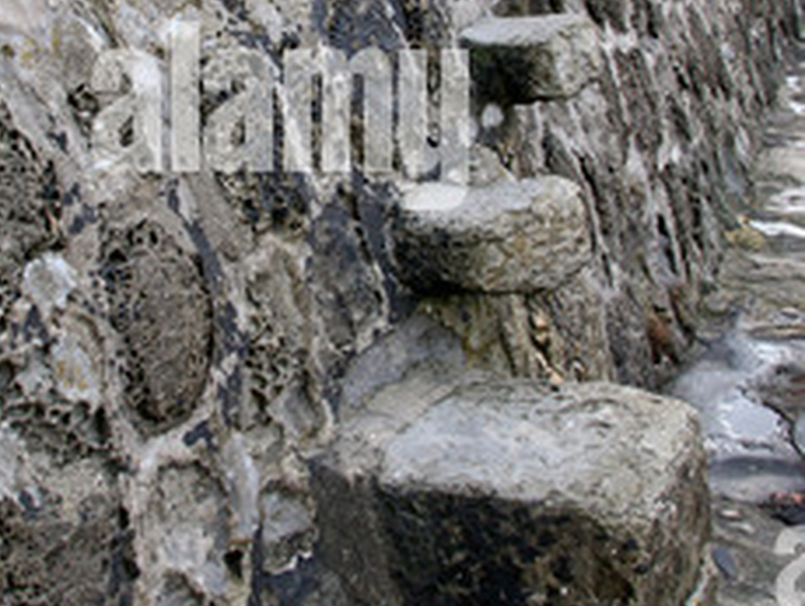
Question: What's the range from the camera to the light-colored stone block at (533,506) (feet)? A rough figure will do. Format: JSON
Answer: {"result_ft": 9}

